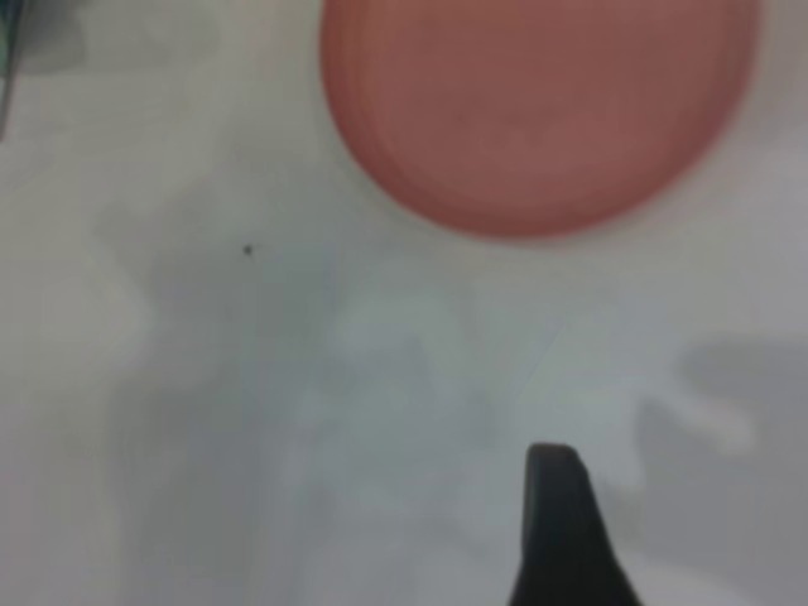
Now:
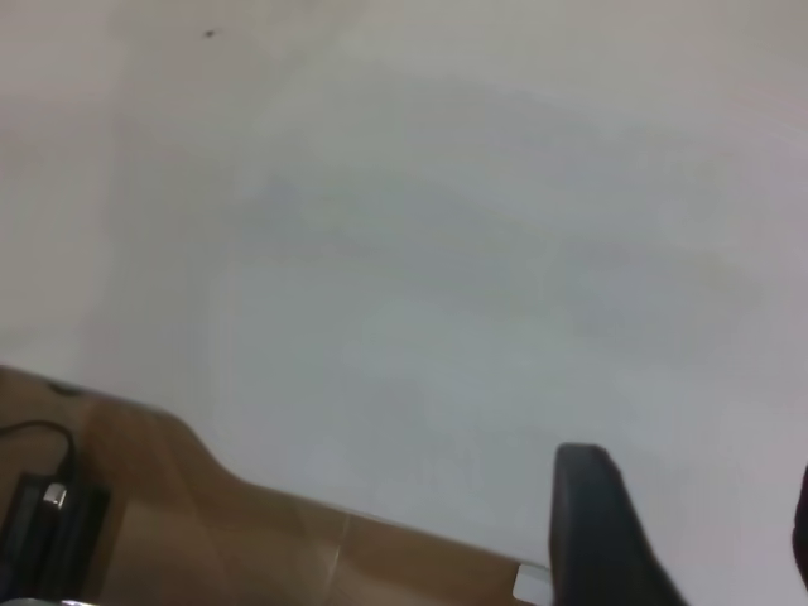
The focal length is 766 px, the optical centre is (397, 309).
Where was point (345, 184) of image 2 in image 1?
[424, 453]
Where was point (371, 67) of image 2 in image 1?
[440, 273]
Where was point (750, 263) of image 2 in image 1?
out of view
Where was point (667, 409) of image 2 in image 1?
out of view
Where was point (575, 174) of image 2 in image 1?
[745, 424]
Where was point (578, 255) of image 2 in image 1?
[759, 556]
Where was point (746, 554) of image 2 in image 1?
out of view
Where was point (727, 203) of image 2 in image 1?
out of view
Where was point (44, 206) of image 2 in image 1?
[100, 497]
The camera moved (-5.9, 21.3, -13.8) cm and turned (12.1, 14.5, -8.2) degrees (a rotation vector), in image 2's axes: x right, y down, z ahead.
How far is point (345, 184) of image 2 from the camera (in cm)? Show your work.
Match in image 1: (424, 453)
Lens distortion: small
Without the rotation = (424, 453) rotated by (-12.1, -14.5, 8.2) degrees = (187, 625)
Disparity in y = 625 - 184 = 441 px
Pixels from centre = 625 - 309 = 316 px
Depth = (focal length × move down - pixels from centre × move ahead) / disparity = (766 × 21.3 - 316 × (-13.8)) / 441 = (16315.8 - (-4360.8)) / 441 = 20676.6 / 441 = 46.9 cm
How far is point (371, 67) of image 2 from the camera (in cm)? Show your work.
Match in image 1: (440, 273)
Lens distortion: small
Without the rotation = (440, 273) rotated by (-12.1, -14.5, 8.2) degrees = (236, 430)
Disparity in y = 430 - 67 = 363 px
Pixels from centre = 430 - 309 = 121 px
Depth = (focal length × move down - pixels from centre × move ahead) / disparity = (766 × 21.3 - 121 × (-13.8)) / 363 = (16315.8 - (-1669.8)) / 363 = 17985.6 / 363 = 49.5 cm
